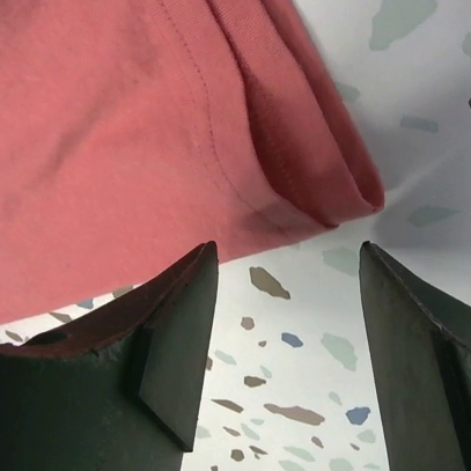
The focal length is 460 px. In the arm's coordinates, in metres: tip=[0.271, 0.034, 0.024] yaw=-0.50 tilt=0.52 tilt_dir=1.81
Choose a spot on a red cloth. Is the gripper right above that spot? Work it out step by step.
Red cloth: pixel (126, 103)
Spot straight below the gripper: (301, 234)
Error right in the image ≈ -0.066 m
Error up in the image ≈ 0.040 m
Image right, in the arm's axes = (cos(yaw), sin(yaw)) = (cos(-0.50), sin(-0.50)) = (0.878, -0.479)
Image up, in the arm's axes = (-sin(yaw), cos(yaw)) = (0.479, 0.878)
Move = error right × image right + error up × image up = -0.066 × (0.878, -0.479) + 0.040 × (0.479, 0.878) = (-0.039, 0.067) m
Goal = tip + move = (0.271, 0.034) + (-0.039, 0.067) = (0.232, 0.101) m
Distance to move = √((-0.039)² + 0.067²) = 0.078 m
Lined up (within 0.02 m)? 0.078 ≥ 0.02, so no
